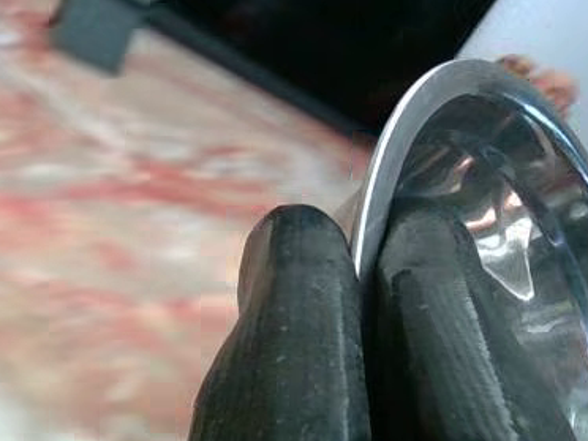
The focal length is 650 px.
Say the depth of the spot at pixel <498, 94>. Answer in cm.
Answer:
It's roughly 14.7 centimeters from the lens.
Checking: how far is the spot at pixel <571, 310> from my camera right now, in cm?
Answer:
18.5 centimeters from the camera.
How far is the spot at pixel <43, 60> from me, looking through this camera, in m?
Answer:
Somewhere near 0.510 meters.
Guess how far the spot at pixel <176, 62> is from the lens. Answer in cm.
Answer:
Looks like 72.4 centimeters.
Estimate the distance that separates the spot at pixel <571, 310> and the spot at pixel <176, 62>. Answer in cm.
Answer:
I get 61.6 centimeters.
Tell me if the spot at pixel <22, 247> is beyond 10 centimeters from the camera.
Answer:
Yes
